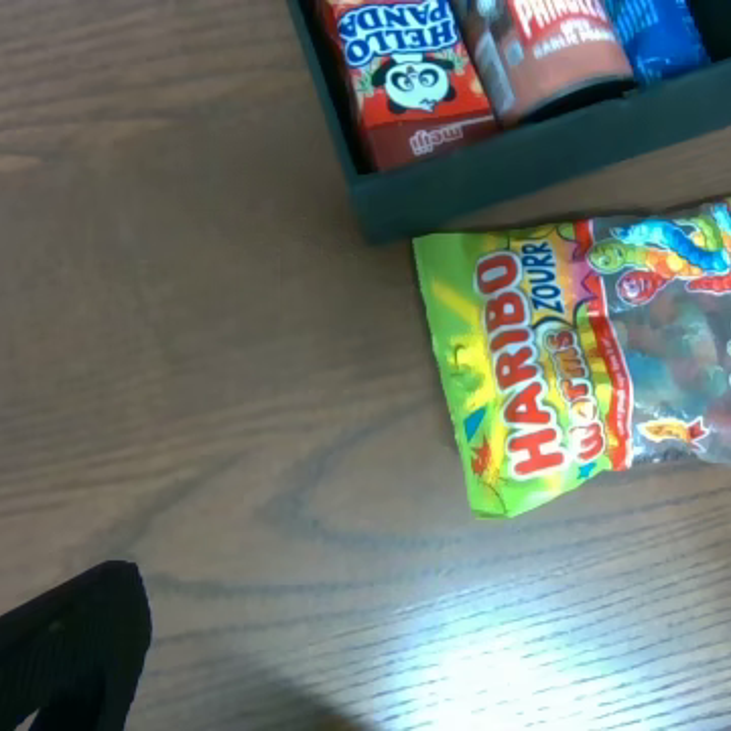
Need the vertical delta between the gripper's pointing axis and the red snack packet in gripper coordinates. I need it in cm. Roughly is fine.
5 cm up
How far forward must the end effector still travel before its fingertips draw even with the red snack packet? I need it in cm. Roughly is fine.
about 25 cm
